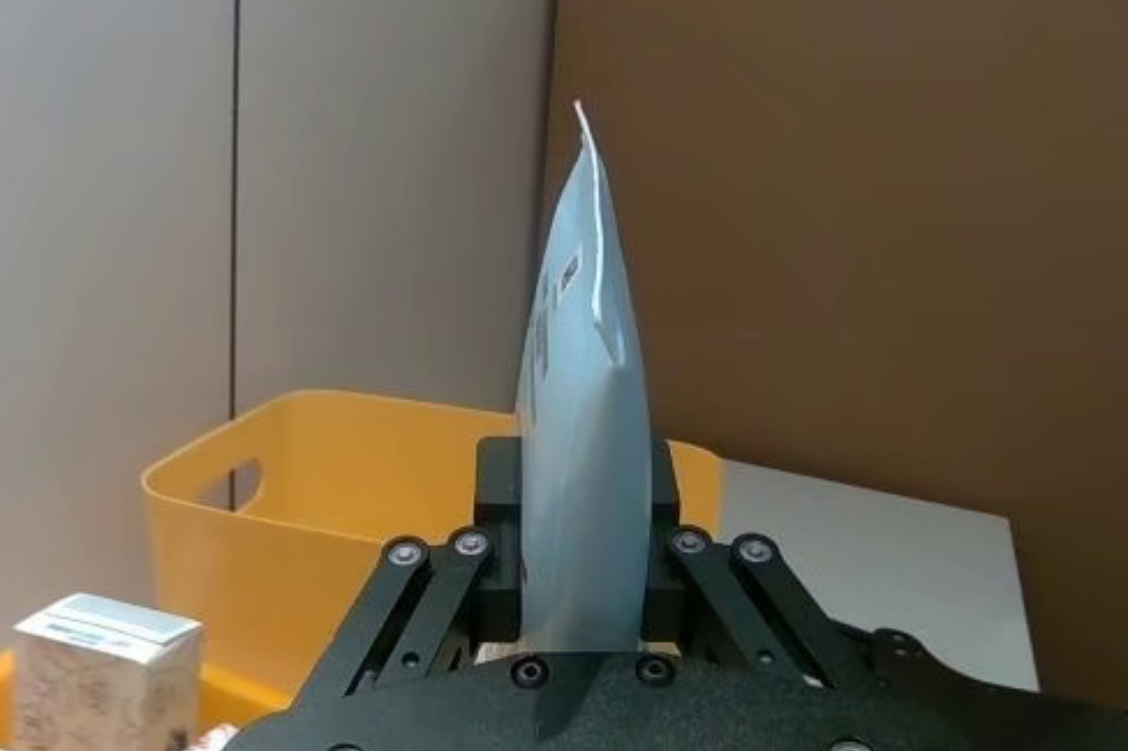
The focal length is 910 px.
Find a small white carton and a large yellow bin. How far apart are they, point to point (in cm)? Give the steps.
Small white carton: at (105, 666), depth ~ 34.4 cm
Large yellow bin: at (361, 470), depth ~ 63.6 cm
Offset in the image plane ~ 4.5 cm
Depth offset = 63.6 - 34.4 = 29.2 cm
Distance = sqrt(offset in the image plane**2 + depth offset**2) = sqrt(4.5**2 + 29.2**2) = 29.5 cm
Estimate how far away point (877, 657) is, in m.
0.315
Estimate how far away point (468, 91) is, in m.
0.812
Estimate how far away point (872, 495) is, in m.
0.854
